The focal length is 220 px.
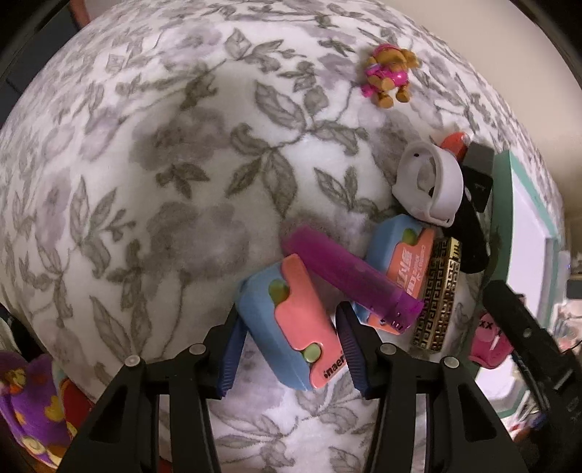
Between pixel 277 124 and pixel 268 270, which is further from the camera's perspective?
pixel 277 124

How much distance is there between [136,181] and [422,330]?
0.716 ft

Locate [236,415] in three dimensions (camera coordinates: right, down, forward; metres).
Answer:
(-0.035, 0.108, 0.114)

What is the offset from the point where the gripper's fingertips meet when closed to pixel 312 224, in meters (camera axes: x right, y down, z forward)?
(0.013, -0.050, 0.001)

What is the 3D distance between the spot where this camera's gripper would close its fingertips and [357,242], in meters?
0.058

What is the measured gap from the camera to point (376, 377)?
6.4 cm

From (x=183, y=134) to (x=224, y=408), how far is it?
0.183 m

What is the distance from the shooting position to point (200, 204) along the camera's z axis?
12.3 centimetres

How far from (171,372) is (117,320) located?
86 mm

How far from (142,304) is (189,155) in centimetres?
9.8

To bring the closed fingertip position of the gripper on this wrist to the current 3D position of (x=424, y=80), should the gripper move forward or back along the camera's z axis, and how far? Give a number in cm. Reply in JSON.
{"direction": "forward", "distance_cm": 3.2}

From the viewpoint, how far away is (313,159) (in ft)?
0.444

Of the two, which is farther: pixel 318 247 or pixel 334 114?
pixel 334 114

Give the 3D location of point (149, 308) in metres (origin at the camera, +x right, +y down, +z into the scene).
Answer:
(-0.086, 0.036, 0.114)

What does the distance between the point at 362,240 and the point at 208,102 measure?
5.73 inches

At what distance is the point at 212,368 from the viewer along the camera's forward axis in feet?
0.228

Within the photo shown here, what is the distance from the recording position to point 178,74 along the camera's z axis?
127mm

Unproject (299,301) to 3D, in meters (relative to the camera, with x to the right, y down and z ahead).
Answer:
(0.004, 0.024, 0.103)

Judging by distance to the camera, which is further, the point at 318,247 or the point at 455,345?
the point at 455,345

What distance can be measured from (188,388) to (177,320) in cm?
7.0

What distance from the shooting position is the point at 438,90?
0.164m

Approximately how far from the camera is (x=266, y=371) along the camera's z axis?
0.120 m

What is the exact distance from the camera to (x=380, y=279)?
0.106 metres

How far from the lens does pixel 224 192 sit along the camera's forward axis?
126 millimetres

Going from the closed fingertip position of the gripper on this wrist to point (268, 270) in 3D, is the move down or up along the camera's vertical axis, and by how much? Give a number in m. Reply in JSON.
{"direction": "up", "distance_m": 0.026}
